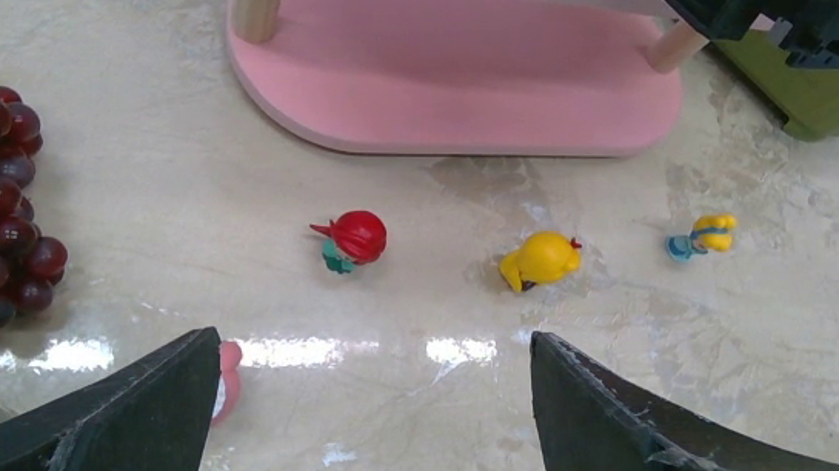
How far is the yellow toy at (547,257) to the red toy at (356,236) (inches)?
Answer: 5.1in
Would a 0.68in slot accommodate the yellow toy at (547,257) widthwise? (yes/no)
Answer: No
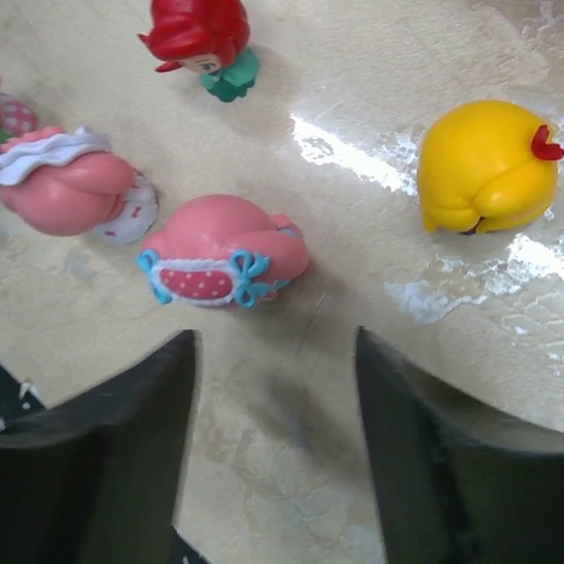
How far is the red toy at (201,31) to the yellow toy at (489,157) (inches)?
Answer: 4.0in
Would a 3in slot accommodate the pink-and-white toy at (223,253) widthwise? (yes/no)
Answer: Yes
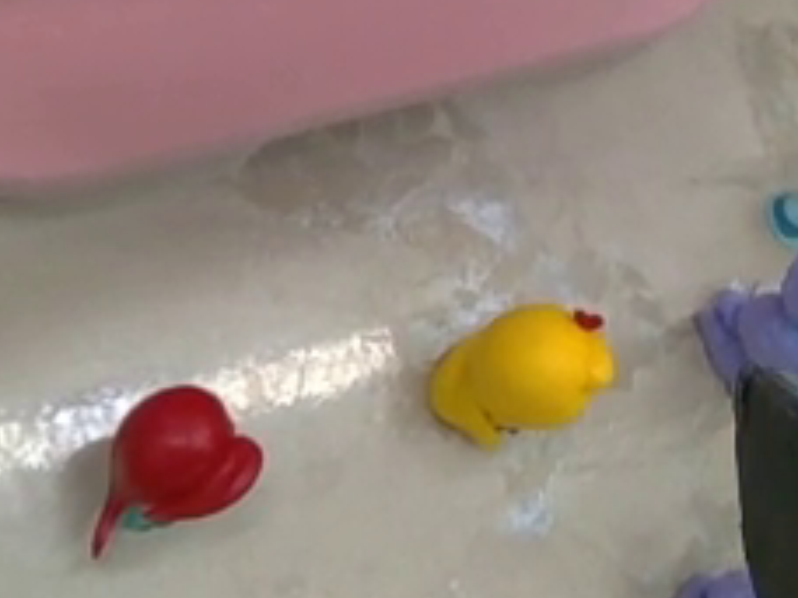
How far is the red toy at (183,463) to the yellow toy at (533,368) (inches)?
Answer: 4.3in
